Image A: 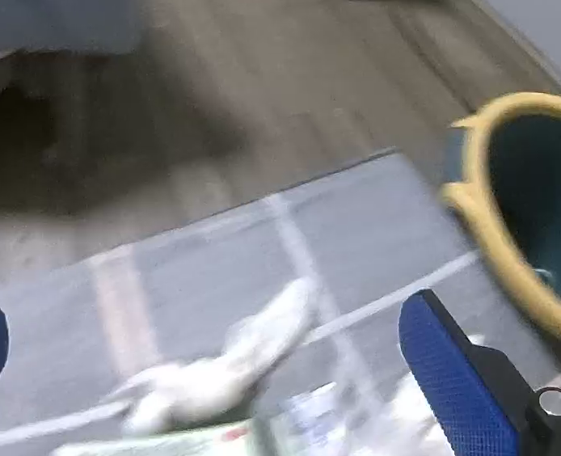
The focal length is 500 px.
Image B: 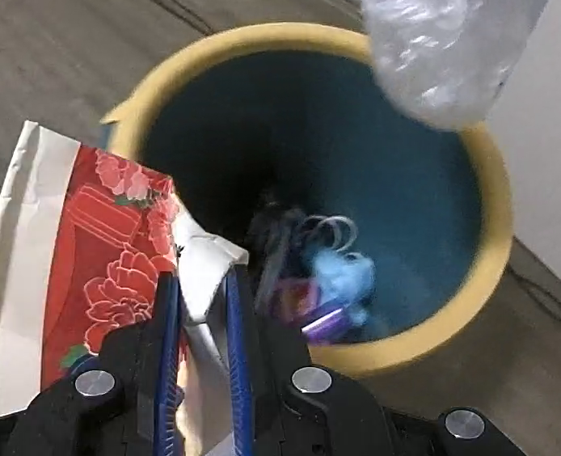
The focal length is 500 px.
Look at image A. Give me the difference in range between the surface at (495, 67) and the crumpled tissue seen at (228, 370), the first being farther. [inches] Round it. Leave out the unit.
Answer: 25
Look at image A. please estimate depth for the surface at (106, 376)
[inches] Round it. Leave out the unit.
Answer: 11
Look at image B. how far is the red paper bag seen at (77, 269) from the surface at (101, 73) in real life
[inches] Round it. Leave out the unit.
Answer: 25
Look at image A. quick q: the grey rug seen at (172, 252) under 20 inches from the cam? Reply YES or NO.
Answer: YES
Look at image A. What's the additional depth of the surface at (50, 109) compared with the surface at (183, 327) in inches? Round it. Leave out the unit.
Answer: 15
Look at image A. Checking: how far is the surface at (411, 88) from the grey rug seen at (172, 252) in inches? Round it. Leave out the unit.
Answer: 25
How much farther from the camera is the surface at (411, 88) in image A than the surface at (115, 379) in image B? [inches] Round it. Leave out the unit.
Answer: 30
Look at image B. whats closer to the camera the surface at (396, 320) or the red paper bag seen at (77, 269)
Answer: red paper bag seen at (77, 269)
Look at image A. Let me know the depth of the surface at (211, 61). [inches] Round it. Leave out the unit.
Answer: 31
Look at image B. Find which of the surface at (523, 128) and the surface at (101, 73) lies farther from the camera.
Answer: surface at (101, 73)
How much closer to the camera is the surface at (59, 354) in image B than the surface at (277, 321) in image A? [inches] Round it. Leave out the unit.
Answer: 8
